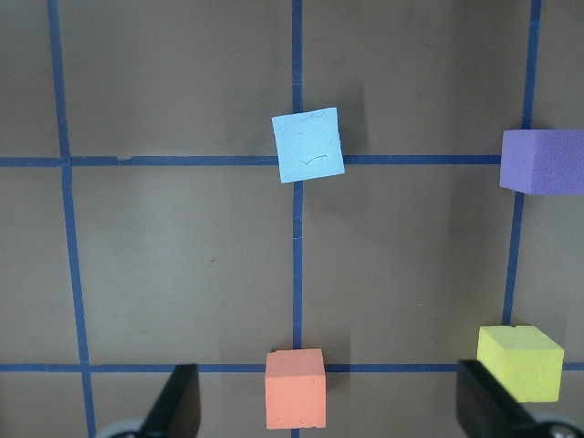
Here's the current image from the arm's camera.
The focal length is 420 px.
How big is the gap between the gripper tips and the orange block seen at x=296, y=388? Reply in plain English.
Straight-line range from the fingertips to the orange block seen at x=296, y=388: 28.7 centimetres.
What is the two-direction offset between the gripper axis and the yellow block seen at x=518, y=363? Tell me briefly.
Shift 21.0 centimetres to the right and 11.4 centimetres down.
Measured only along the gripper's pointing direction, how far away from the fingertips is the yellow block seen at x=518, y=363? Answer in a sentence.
To be level with the yellow block seen at x=518, y=363, the gripper must still advance 24.9 centimetres.
